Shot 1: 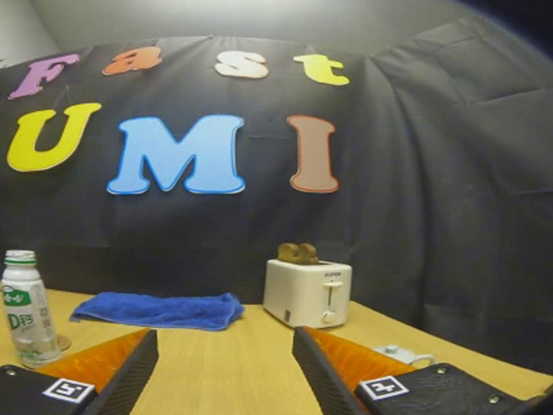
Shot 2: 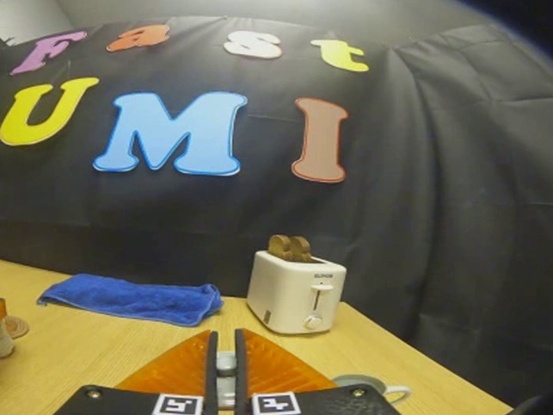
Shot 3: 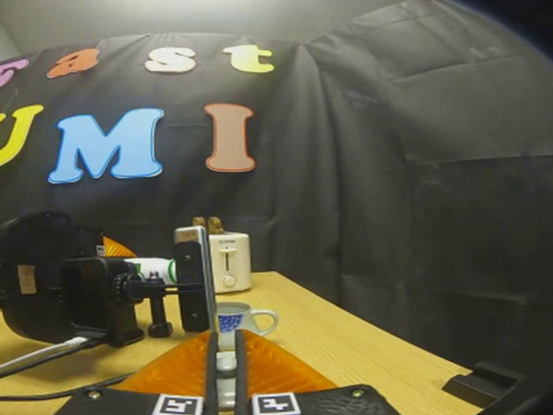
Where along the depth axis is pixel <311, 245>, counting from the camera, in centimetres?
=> 82.8 cm
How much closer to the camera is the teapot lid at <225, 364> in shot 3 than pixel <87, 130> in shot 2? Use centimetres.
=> 45.0 cm
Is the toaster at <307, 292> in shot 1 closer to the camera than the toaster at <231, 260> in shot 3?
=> Yes
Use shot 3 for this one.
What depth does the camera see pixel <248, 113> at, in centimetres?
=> 82.9 cm
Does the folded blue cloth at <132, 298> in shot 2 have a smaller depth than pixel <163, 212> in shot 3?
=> Yes
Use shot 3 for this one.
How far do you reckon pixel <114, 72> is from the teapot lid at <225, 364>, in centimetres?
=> 104.8 cm
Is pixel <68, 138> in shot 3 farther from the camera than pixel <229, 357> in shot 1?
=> Yes
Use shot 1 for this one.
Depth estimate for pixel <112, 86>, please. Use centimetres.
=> 65.9 cm
